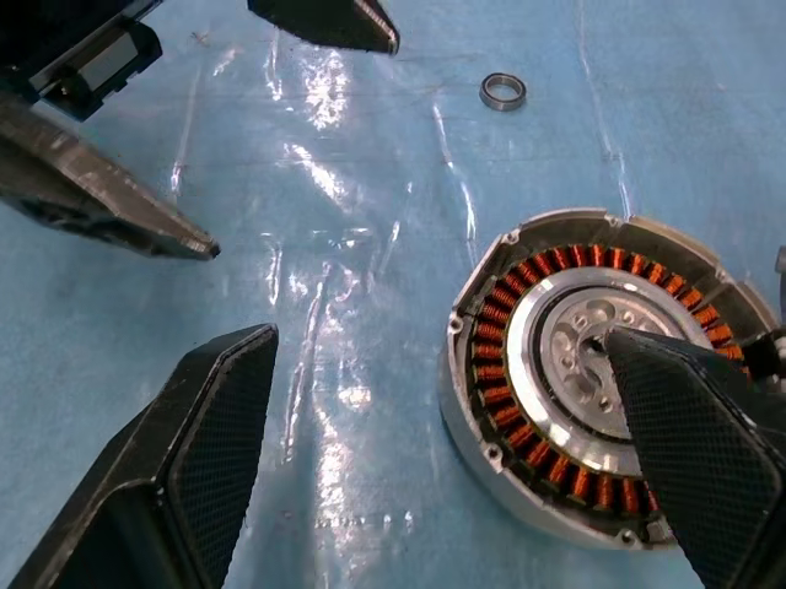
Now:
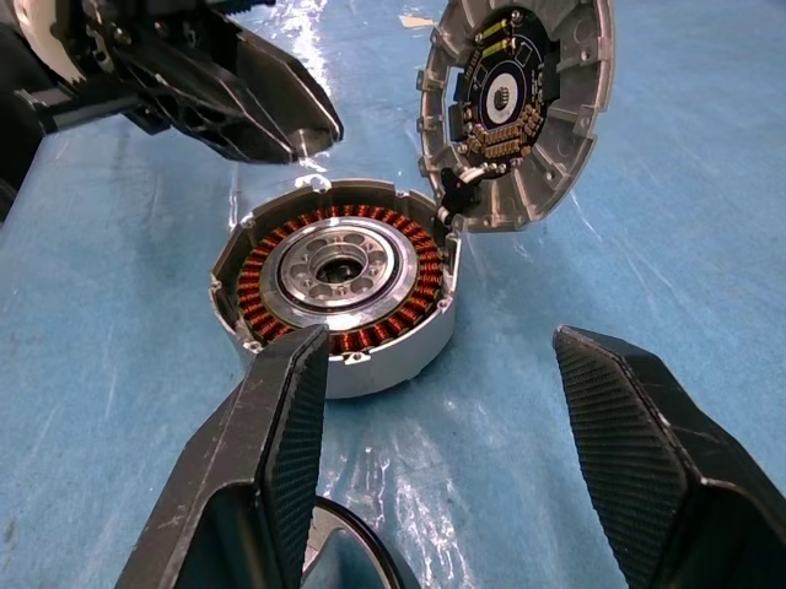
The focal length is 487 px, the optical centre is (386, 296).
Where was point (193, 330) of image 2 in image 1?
[82, 393]
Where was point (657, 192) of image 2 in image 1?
hidden
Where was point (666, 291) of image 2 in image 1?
hidden
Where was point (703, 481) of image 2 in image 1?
on the gripper
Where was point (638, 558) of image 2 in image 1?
on the gripper
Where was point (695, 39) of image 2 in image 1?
out of view
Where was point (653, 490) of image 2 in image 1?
on the gripper
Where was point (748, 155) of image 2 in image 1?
out of view
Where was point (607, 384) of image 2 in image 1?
on the gripper
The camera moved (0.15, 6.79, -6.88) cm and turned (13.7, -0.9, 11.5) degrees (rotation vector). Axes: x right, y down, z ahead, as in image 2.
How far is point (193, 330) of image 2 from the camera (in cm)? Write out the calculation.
Same point in image 1: (82, 393)
Lens distortion: small
Corrected for the turn = (82, 393) rotated by (-13.7, 0.9, -11.5) degrees = (103, 586)
Shift in y = 586 - 330 = 256 px
Pixels from centre = 586 - 296 = 290 px
Depth = (focal length * move down - pixels from centre * move ahead) / shift = (487 * 6.79 - 290 * (-6.88)) / 256 = (3306.73 - (-1995.2)) / 256 = 5301.93 / 256 = 20.7 cm
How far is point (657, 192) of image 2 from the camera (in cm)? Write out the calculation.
Same point in image 1: hidden, so can't triangulate
Depth ~ 24.0 cm
